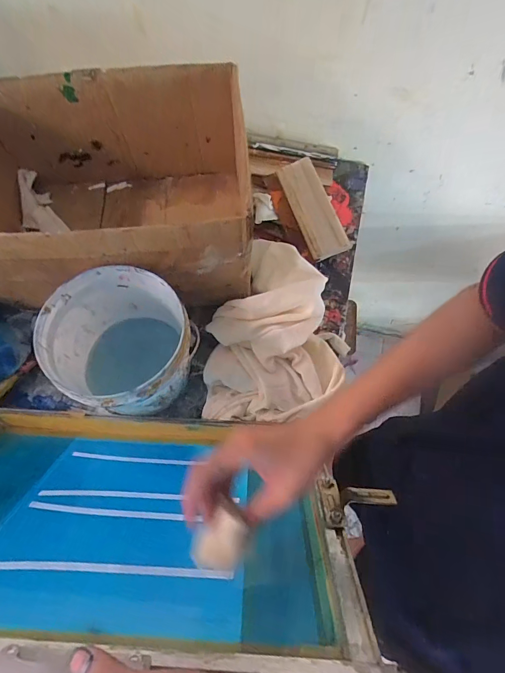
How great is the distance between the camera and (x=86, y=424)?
2.039 feet

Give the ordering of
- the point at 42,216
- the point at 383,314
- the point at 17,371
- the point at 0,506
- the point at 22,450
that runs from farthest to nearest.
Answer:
the point at 383,314 → the point at 42,216 → the point at 17,371 → the point at 22,450 → the point at 0,506

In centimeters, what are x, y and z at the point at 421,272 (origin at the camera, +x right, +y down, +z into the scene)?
(60.3, -22.8, 125.5)

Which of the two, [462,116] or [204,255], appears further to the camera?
[462,116]

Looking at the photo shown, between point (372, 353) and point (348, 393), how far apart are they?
1328mm

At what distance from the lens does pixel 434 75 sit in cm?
70.1

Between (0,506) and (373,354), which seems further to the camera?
(373,354)

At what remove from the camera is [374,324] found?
1.64 m

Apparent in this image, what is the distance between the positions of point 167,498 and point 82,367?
0.990ft

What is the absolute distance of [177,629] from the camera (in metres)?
0.32

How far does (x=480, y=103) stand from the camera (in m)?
0.74

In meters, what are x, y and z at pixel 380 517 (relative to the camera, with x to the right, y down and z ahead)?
(0.181, 0.255, 0.497)

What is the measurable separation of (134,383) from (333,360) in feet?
1.38

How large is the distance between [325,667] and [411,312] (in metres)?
1.40

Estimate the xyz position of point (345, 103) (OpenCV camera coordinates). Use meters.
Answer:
(0.205, -0.516, 0.780)

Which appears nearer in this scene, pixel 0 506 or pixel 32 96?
pixel 0 506

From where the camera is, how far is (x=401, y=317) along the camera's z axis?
152.3 centimetres

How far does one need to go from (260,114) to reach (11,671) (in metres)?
1.01

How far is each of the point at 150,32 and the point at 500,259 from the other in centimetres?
101.9

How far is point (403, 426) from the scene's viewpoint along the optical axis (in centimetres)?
50.0

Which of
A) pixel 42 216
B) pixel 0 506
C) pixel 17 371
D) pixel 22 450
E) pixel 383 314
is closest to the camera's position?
pixel 0 506

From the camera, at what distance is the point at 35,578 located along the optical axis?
1.191ft

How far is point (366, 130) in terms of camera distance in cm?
84.5
